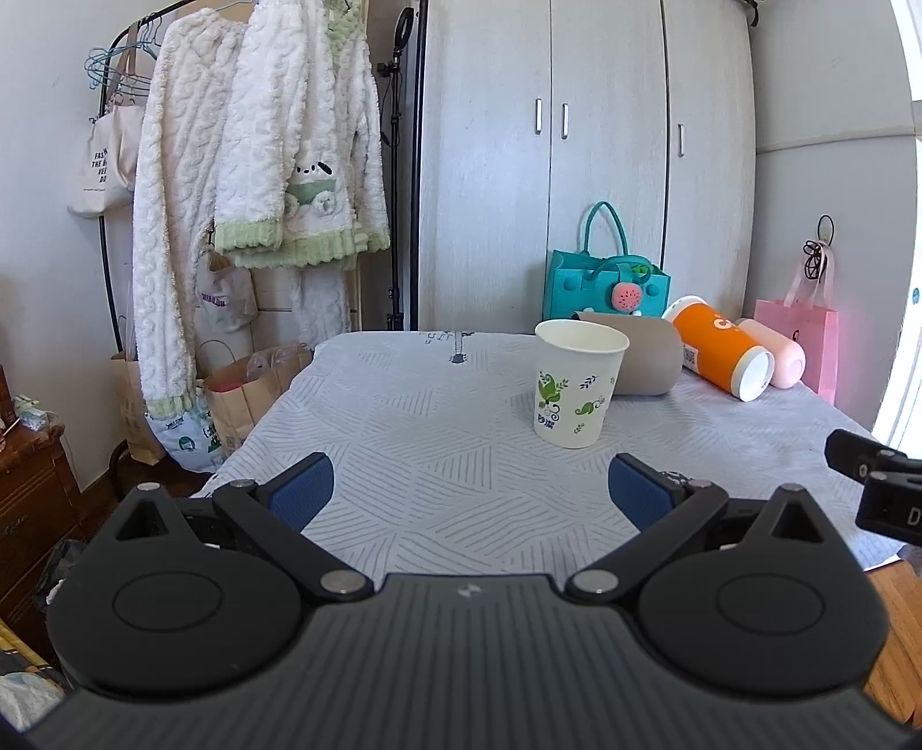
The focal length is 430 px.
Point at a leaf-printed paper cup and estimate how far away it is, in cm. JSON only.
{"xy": [581, 355], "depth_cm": 26.6}
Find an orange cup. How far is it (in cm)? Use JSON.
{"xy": [721, 352], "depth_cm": 39.1}
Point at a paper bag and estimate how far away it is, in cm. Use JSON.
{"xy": [145, 449], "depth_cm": 100.1}
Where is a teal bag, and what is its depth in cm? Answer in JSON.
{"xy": [577, 282], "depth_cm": 92.3}
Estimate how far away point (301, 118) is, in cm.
63.3
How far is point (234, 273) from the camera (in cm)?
111.0
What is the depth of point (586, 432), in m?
0.295
